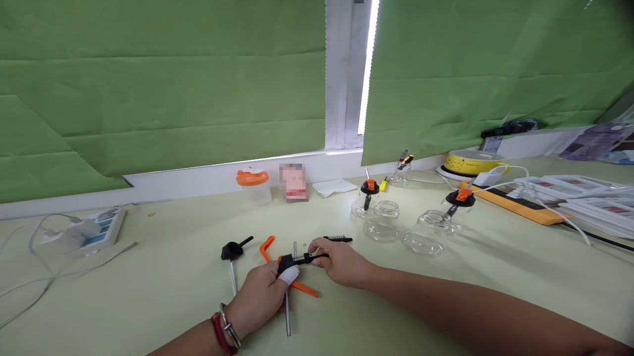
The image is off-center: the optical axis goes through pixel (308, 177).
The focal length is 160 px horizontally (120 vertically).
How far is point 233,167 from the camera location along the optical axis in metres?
0.51

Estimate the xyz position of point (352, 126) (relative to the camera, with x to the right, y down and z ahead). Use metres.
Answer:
(0.171, -0.262, 0.609)

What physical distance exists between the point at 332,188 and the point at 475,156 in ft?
1.89

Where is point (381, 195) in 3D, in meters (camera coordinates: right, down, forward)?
(0.243, 0.078, 0.520)

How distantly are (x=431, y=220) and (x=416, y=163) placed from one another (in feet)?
1.70

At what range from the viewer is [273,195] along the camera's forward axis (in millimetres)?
557

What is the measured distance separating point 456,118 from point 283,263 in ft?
2.78

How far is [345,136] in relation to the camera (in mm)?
623

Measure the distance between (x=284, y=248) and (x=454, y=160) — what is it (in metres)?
0.72

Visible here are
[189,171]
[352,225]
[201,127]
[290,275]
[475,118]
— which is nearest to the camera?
[290,275]

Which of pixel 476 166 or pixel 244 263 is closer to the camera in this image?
pixel 244 263

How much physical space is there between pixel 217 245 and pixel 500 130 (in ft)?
3.84

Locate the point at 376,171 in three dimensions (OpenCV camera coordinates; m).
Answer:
(0.275, -0.036, 0.638)

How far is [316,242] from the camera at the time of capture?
0.30 metres

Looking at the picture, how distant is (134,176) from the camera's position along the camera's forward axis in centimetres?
51.7

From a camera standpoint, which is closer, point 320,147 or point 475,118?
point 320,147

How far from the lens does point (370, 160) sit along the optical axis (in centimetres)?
62.6

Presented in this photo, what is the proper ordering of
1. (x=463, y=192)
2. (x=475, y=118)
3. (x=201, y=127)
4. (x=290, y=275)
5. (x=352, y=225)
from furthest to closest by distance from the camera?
(x=475, y=118) > (x=201, y=127) > (x=352, y=225) > (x=463, y=192) > (x=290, y=275)

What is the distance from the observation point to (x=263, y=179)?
46.8cm

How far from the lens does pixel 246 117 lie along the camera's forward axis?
0.46 m

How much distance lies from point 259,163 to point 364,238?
0.43 meters

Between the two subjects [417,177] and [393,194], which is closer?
[393,194]

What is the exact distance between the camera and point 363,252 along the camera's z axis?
329 millimetres
